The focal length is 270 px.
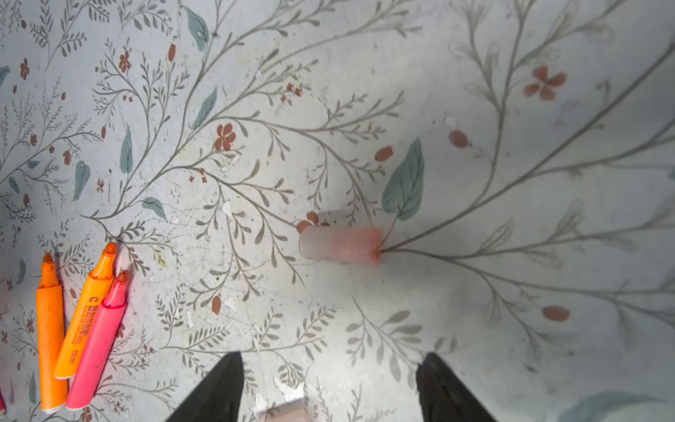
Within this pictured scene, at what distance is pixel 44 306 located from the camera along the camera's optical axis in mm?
217

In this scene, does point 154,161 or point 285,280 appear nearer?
point 285,280

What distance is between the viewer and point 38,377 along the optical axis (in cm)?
24.8

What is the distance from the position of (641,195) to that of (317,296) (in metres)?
0.129

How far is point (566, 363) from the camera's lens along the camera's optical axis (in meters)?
0.102

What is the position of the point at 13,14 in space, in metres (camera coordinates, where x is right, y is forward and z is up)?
(-0.297, 0.243, 0.170)

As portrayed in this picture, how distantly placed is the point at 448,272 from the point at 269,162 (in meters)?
0.102

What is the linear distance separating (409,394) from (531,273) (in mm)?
71

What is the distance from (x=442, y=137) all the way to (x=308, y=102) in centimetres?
6.7

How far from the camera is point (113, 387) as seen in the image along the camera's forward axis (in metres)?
0.205

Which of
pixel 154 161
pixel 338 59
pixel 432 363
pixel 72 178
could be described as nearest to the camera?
pixel 432 363

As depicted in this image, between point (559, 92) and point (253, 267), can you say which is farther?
point (253, 267)

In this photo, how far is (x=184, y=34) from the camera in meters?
0.167

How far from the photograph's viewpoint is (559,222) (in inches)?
4.01

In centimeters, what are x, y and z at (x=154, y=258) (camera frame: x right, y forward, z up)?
(-12.5, 18.3, -3.0)

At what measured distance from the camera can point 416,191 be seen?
0.120 metres

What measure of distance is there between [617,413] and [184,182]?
22.4cm

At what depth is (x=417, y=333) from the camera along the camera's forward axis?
0.121 metres

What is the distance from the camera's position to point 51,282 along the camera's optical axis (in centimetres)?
22.0

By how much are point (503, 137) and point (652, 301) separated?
70 millimetres

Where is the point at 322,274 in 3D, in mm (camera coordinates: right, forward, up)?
(-8, 138, -30)

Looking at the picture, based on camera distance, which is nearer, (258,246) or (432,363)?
(432,363)

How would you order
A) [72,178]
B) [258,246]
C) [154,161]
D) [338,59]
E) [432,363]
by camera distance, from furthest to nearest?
[72,178] → [154,161] → [258,246] → [338,59] → [432,363]
